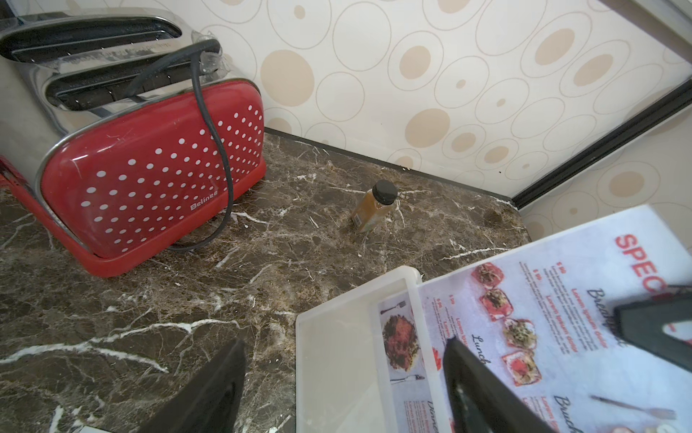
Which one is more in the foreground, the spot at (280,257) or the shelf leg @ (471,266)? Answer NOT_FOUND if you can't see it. NOT_FOUND
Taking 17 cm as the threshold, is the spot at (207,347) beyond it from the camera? Yes.
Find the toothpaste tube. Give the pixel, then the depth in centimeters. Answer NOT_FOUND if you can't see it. NOT_FOUND
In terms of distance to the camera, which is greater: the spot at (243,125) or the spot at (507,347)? spot at (243,125)
